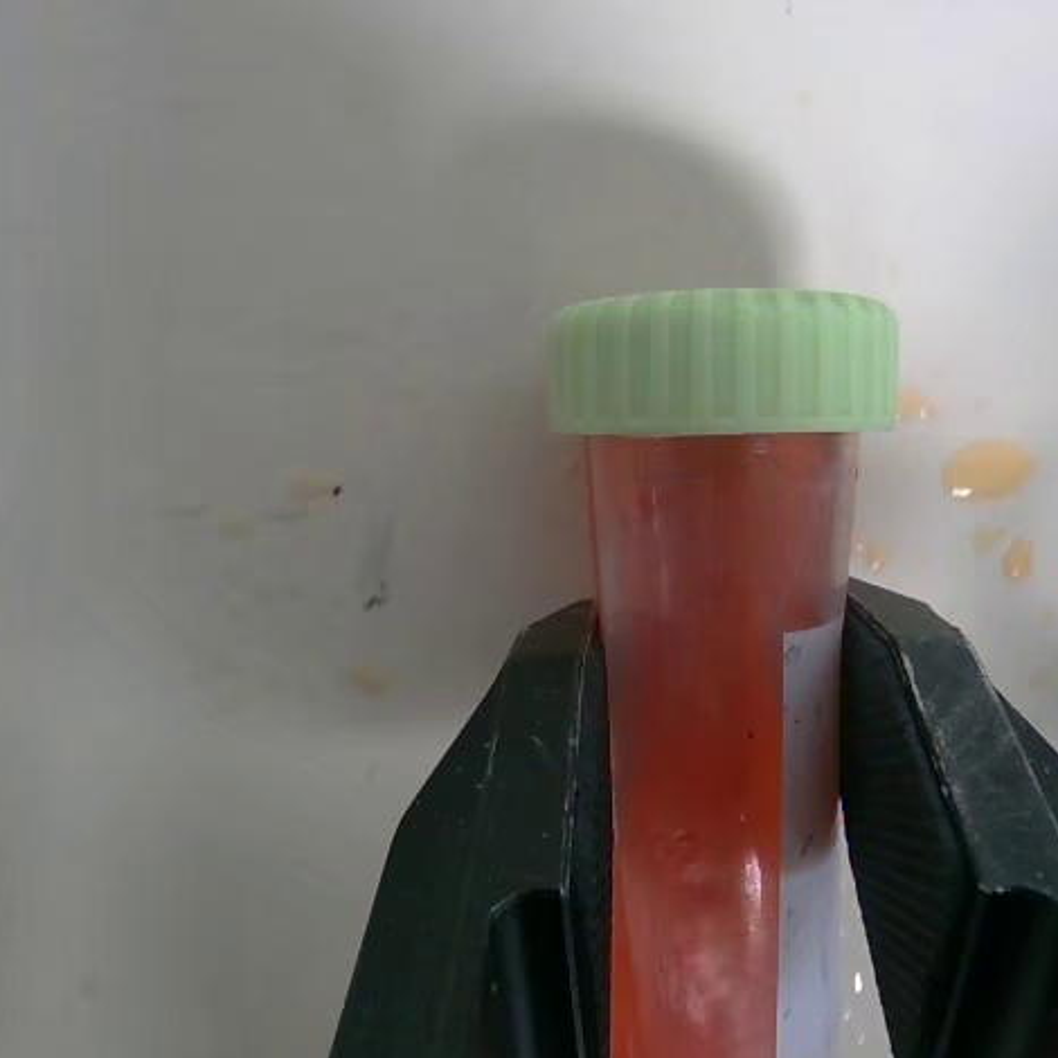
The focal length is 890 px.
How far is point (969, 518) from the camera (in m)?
0.12
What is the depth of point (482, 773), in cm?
6.8
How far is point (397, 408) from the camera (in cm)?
10.1
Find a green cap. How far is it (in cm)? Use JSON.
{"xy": [705, 361], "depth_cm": 7.4}
